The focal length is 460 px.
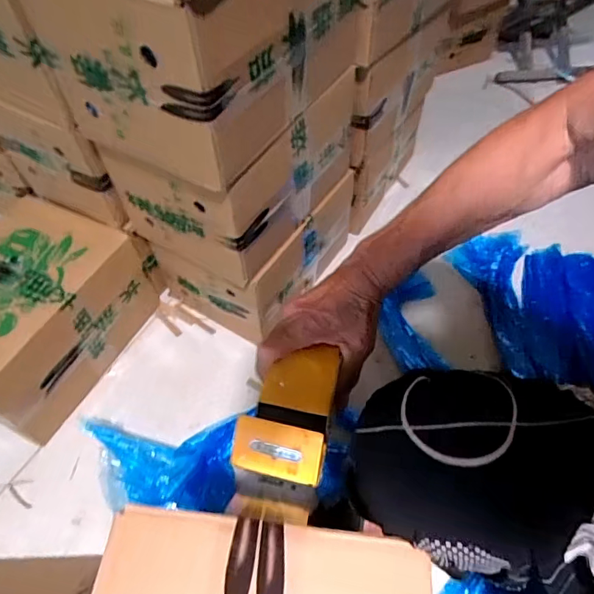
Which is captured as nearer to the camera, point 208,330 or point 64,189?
point 64,189

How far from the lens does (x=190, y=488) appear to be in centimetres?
60.7

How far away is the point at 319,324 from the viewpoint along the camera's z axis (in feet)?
1.287

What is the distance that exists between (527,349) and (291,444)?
587 mm

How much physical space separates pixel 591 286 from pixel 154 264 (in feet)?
2.507

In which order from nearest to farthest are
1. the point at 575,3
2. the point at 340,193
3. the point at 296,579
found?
the point at 296,579 < the point at 340,193 < the point at 575,3

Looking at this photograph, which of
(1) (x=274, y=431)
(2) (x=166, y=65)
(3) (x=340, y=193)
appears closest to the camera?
(1) (x=274, y=431)

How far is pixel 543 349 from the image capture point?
0.756m

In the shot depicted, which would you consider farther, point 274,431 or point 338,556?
point 274,431

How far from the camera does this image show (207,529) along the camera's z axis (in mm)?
267

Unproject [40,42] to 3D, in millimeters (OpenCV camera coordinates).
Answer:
(-257, -254, 461)

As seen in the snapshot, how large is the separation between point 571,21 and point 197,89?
4.308 ft

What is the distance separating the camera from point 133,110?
0.456m

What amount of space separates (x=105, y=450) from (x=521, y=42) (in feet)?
4.780

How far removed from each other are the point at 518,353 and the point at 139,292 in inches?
24.94

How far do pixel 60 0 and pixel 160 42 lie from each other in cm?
10.7

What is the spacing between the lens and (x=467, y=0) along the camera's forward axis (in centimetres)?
107.8

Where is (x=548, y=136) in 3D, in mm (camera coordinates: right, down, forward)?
(189, -120, 347)

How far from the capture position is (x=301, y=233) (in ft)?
2.342

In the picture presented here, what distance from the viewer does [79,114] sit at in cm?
51.5

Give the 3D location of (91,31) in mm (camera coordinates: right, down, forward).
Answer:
(-181, -233, 405)

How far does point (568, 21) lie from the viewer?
4.065 ft
